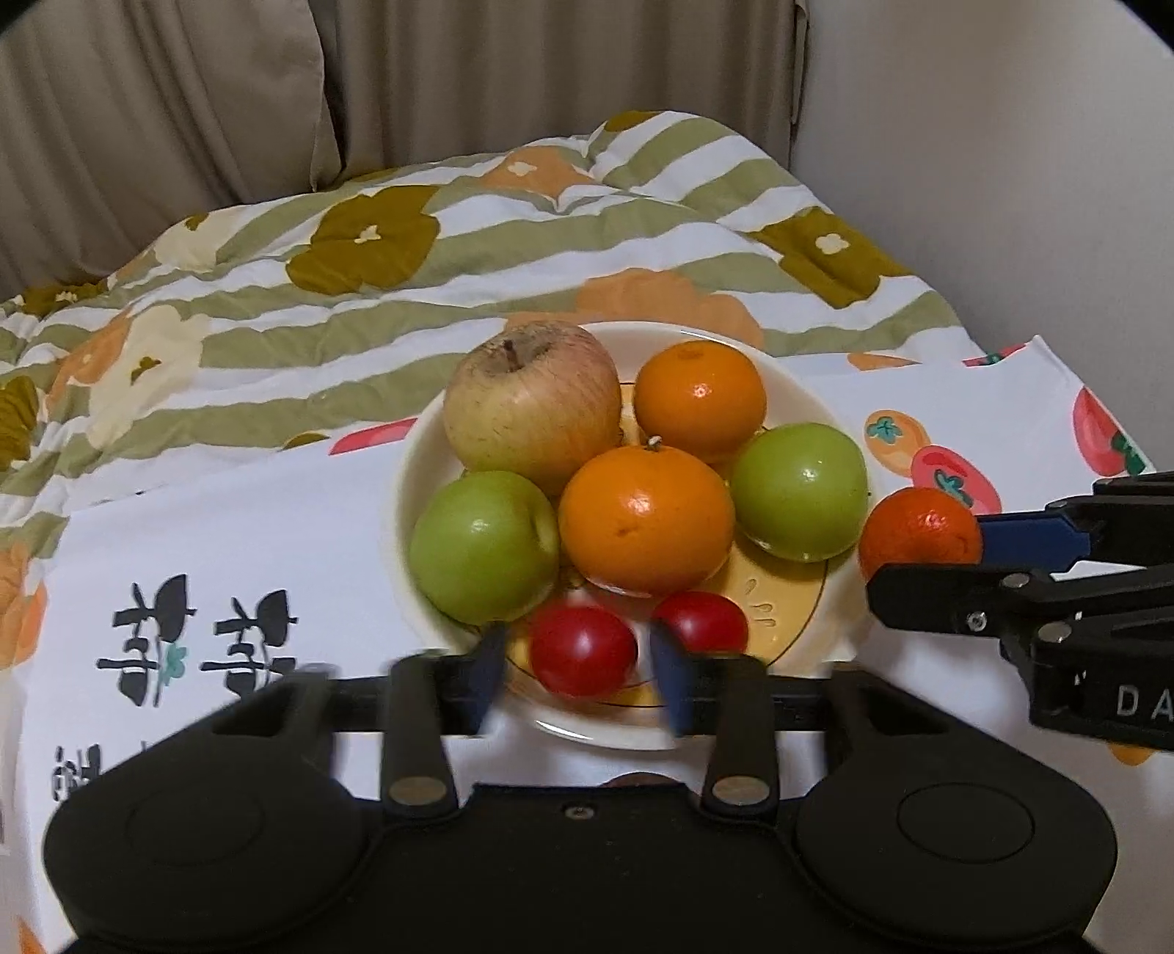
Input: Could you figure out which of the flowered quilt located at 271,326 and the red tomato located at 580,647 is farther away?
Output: the flowered quilt
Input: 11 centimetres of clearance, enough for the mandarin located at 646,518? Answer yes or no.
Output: yes
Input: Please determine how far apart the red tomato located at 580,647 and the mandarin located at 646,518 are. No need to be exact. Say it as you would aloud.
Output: five centimetres
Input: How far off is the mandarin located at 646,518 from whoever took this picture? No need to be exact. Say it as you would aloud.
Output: seventeen centimetres
